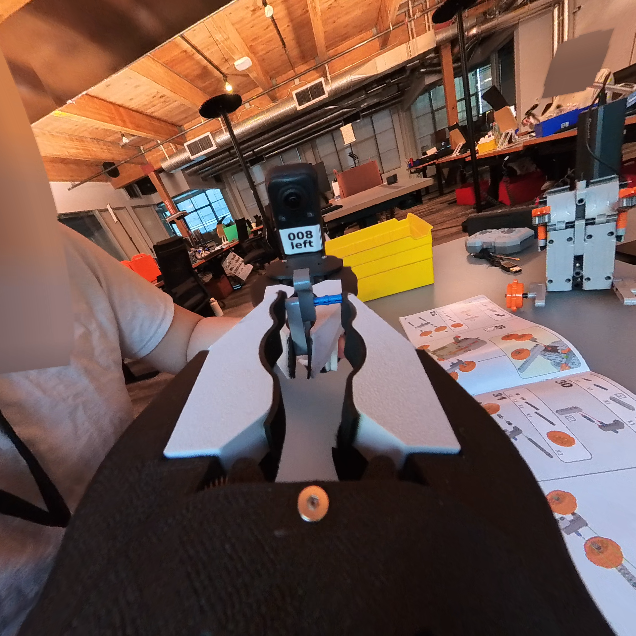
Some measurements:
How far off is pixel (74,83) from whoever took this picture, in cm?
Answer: Depth: 239.7 cm.
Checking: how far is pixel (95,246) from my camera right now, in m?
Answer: The depth is 0.353 m.
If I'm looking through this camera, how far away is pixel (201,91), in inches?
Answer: I'd estimate 191.6 in.
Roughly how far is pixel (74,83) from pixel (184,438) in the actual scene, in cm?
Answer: About 382.9 cm apart.
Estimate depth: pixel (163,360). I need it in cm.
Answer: The camera is 41.6 cm from pixel (163,360).
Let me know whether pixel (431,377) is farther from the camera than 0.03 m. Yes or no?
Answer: yes
